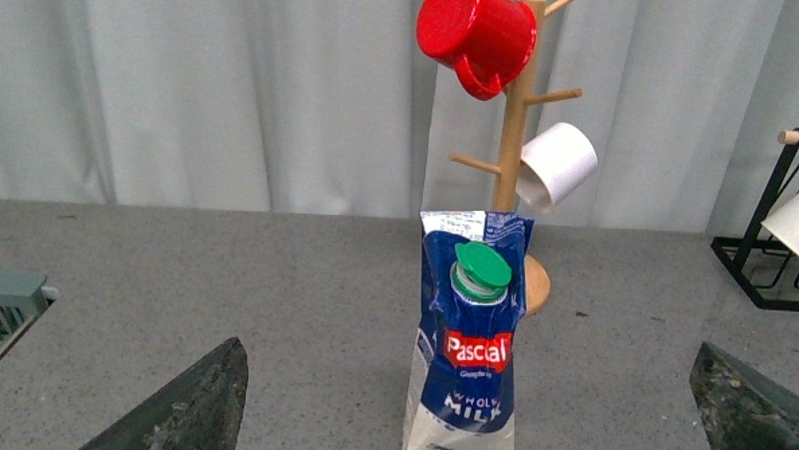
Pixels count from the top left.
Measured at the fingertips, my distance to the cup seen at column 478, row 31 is 34.3 centimeters.
